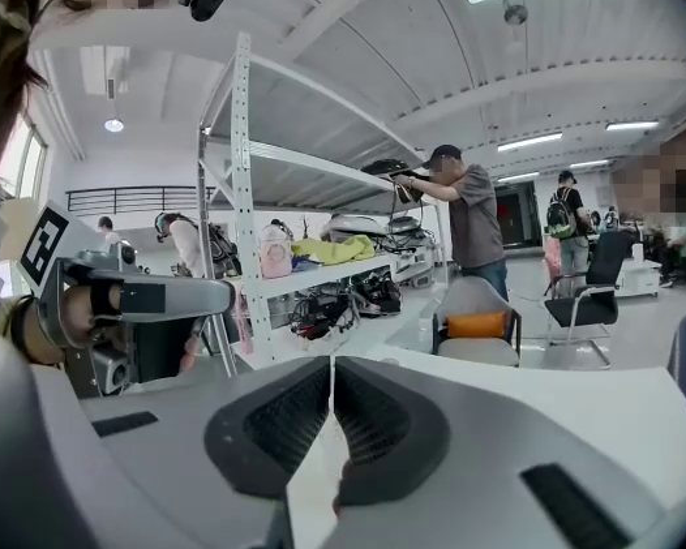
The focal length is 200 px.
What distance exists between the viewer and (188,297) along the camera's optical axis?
0.113 metres

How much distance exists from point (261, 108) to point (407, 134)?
2.994 m

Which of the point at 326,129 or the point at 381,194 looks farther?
the point at 381,194

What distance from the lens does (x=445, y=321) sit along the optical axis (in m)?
1.234

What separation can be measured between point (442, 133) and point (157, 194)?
7.676 m

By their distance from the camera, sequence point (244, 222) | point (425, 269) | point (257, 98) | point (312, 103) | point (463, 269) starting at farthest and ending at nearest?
point (425, 269), point (463, 269), point (312, 103), point (257, 98), point (244, 222)

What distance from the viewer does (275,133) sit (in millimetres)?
995

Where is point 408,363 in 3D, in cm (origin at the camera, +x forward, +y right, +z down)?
(51.7, 18.4, 24.8)

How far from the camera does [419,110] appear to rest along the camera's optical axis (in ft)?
7.087

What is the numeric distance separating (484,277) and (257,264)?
1.348 meters

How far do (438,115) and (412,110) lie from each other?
0.381 metres

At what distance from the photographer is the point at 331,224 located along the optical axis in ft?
3.517

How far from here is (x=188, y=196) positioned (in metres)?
5.021

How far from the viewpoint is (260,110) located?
29.65 inches

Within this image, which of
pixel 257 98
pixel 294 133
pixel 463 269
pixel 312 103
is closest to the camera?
pixel 257 98

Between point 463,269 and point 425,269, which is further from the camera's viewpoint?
point 425,269

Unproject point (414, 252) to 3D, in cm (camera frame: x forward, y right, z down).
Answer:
(117.2, 43.9, -13.3)

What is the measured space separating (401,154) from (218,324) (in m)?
1.870

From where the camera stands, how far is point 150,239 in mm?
4660

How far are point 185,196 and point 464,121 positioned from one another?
7557 millimetres

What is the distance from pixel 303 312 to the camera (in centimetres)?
115.9

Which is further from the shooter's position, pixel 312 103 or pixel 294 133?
pixel 294 133

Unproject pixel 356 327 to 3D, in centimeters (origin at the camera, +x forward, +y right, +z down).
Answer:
(102.1, 7.3, 28.2)
